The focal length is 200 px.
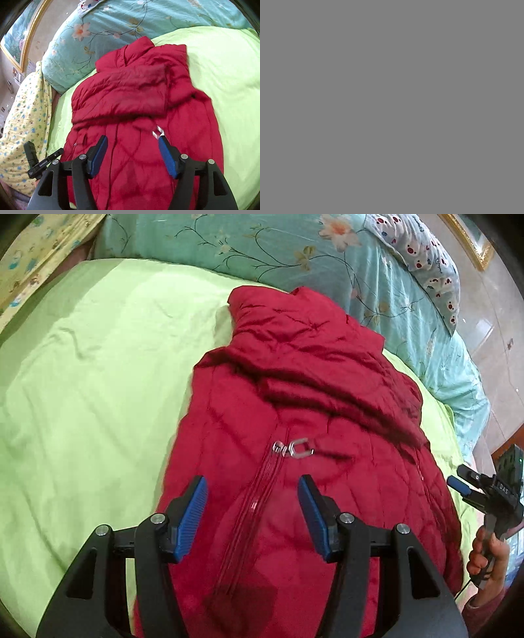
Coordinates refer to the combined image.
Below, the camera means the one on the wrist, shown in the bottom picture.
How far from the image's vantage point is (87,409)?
15.3 centimetres

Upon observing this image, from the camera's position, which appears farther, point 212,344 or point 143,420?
point 212,344

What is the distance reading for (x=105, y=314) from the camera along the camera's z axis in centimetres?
21.6

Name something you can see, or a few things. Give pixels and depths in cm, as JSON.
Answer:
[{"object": "red jacket", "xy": [294, 416], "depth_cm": 21.3}, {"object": "bed", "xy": [82, 377], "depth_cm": 16.5}]

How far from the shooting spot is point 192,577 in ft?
0.355

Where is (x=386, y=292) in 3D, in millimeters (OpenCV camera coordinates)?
(368, -372, 371)

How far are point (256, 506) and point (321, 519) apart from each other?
8.2 cm

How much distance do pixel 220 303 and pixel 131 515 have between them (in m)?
0.352

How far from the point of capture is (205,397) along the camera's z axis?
0.188 m

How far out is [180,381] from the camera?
22.2 cm

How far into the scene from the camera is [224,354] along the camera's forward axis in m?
0.218

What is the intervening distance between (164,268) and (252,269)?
8.03 inches

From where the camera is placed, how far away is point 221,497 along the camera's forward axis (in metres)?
0.144

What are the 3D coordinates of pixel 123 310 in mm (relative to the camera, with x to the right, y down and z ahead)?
(-205, -186, 232)

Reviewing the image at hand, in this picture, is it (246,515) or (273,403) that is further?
(273,403)

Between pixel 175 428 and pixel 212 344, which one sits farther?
pixel 212 344

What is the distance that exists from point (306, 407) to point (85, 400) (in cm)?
24.3

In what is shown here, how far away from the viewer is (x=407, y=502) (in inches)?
8.62
